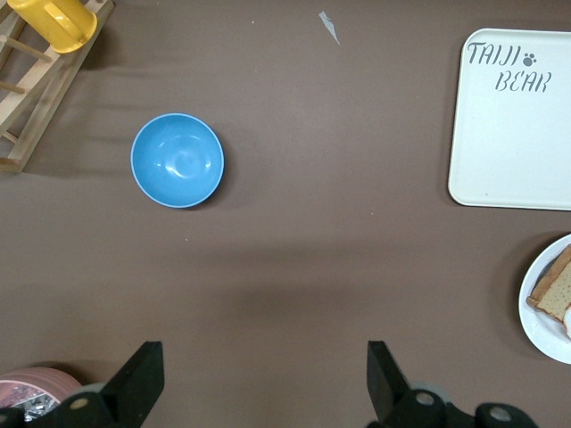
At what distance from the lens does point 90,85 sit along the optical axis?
0.53 meters

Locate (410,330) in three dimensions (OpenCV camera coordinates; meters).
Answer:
(0.203, 0.186, 0.569)

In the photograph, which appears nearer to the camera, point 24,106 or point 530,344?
point 24,106

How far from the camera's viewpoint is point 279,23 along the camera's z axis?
514 mm

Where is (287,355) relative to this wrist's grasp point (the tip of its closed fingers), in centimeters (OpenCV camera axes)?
(0.9, 16.7, 41.0)

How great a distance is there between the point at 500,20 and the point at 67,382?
0.86 meters

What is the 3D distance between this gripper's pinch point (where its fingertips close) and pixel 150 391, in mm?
53

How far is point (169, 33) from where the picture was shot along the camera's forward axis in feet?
1.69

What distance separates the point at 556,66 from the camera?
1.705 ft

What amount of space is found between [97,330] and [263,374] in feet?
0.94

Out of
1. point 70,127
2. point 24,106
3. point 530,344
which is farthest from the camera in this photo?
point 530,344

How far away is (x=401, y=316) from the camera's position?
0.57 metres

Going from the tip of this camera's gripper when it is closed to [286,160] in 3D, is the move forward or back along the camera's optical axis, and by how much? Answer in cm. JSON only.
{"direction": "forward", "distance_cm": 37.4}

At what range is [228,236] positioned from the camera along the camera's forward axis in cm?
55.2

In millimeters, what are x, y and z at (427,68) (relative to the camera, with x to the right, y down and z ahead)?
(212, -228, 522)

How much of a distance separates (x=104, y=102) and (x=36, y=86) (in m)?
0.09

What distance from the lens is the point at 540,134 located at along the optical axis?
53.2cm

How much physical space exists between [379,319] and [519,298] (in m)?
0.22

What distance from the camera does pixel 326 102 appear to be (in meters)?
0.53

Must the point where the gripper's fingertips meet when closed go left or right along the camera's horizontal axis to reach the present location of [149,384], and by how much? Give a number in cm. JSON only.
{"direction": "left", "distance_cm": 4.5}

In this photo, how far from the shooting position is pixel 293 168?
1.770 ft

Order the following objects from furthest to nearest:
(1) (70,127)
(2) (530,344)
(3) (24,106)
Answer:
1. (2) (530,344)
2. (1) (70,127)
3. (3) (24,106)

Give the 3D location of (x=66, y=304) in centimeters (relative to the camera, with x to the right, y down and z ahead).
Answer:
(-36.6, 14.3, 56.5)

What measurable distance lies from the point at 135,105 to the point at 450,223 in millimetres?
526

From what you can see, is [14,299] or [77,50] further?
[14,299]

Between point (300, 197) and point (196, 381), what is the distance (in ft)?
1.17
